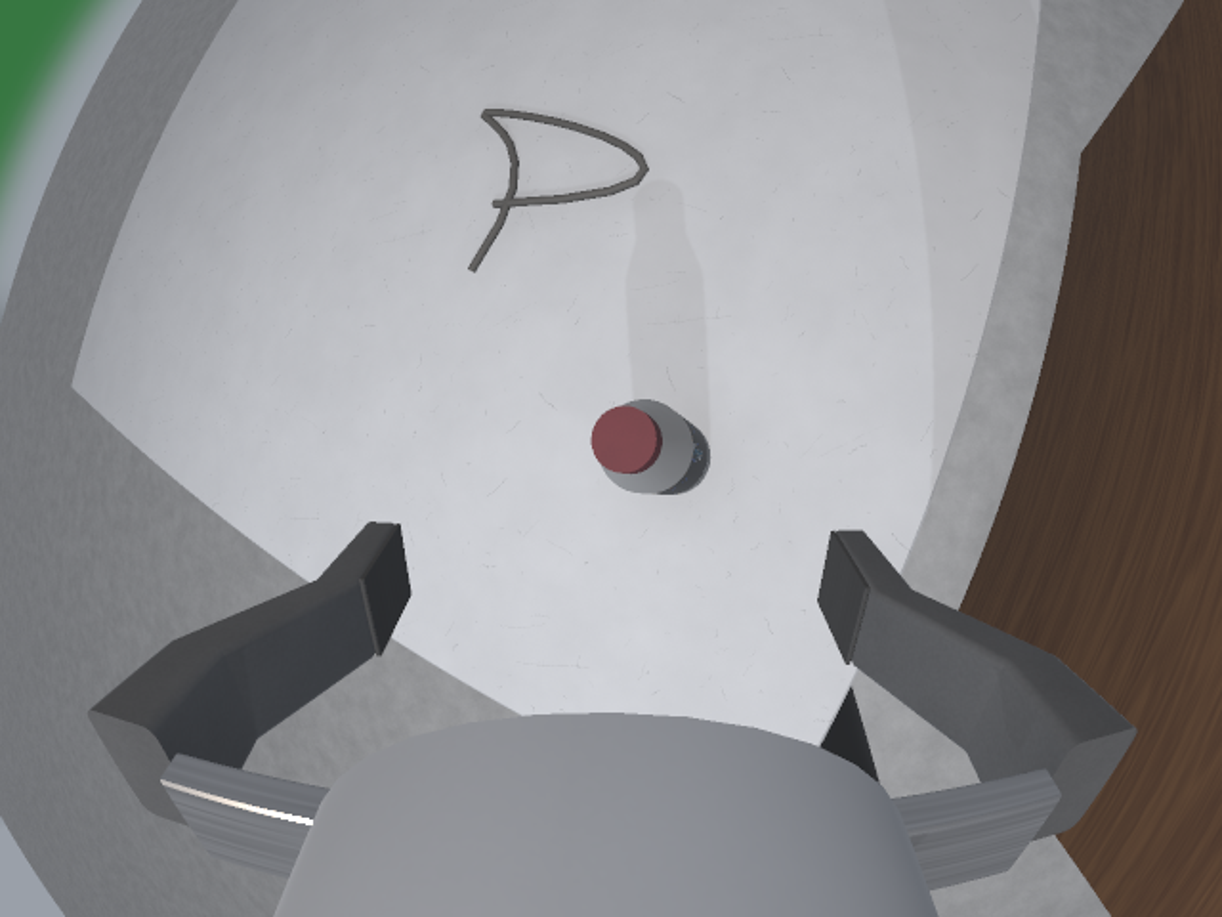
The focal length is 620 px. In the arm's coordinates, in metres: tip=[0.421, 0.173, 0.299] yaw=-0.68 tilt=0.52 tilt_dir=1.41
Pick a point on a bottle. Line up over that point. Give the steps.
Bottle: pixel (650, 447)
Where the gripper would land: (731, 522)
Offset right in the picture ≈ -0.025 m
Offset up in the picture ≈ 0.037 m
Picture right, in the arm's axes = (cos(yaw), sin(yaw)) = (cos(-0.68), sin(-0.68)) = (0.778, -0.629)
Picture up, in the arm's axes = (-sin(yaw), cos(yaw)) = (0.629, 0.778)
Move = offset right * picture right + offset up * picture up = -0.025 * (0.778, -0.629) + 0.037 * (0.629, 0.778) = (0.004, 0.045) m
Target = tip + move = (0.421, 0.173) + (0.004, 0.045) = (0.425, 0.218) m
Distance to move = sqrt(0.004^2 + 0.045^2) = 0.045 m
Already lined up (within 0.02 m)? 0.045 >= 0.02, so no
